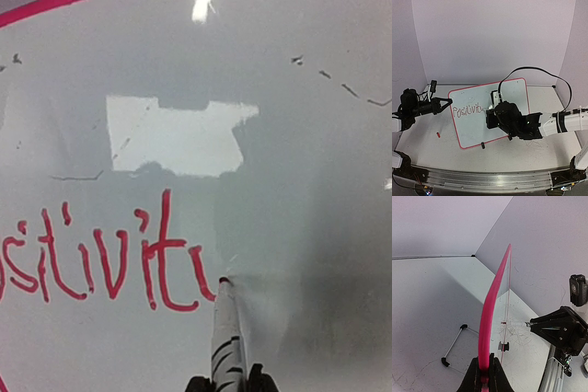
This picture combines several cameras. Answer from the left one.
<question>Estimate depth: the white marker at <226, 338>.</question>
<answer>Approximately 10.5cm.</answer>
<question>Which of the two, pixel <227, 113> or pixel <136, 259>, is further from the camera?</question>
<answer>Pixel <136, 259>.</answer>
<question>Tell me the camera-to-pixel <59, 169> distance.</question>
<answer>Approximately 14.9cm.</answer>
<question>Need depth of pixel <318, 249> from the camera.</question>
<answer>Approximately 13.2cm.</answer>
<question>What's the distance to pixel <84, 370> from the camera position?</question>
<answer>Approximately 17.6cm.</answer>
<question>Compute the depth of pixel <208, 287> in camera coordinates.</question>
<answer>Approximately 14.7cm.</answer>
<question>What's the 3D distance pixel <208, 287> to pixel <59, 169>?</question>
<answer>Approximately 7.7cm.</answer>
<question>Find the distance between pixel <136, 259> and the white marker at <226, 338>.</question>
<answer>Approximately 5.8cm.</answer>
